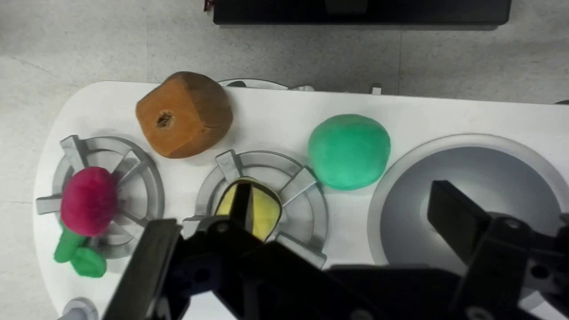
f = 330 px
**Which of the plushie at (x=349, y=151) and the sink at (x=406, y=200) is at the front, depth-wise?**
The plushie.

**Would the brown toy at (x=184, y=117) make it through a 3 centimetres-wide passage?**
No.

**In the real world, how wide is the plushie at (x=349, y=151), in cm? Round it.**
Around 7 centimetres.

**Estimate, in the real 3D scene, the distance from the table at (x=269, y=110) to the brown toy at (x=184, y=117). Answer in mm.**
Around 84 millimetres.

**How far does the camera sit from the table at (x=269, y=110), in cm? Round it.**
Around 32 centimetres.

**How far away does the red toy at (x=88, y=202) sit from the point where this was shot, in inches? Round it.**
Around 12 inches.

